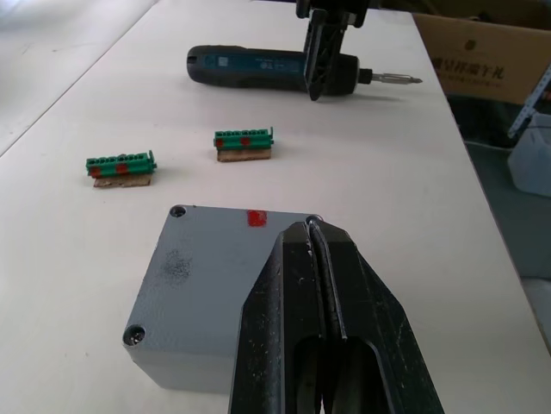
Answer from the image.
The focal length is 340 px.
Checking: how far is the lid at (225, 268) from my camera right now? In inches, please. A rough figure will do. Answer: 6 inches
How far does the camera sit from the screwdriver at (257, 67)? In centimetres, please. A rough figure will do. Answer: 34 centimetres
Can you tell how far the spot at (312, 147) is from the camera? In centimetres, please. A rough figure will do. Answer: 30 centimetres
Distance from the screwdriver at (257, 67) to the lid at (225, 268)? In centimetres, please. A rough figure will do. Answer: 25 centimetres
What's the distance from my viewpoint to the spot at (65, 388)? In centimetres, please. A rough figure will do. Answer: 17 centimetres
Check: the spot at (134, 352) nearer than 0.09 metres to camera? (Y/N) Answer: N
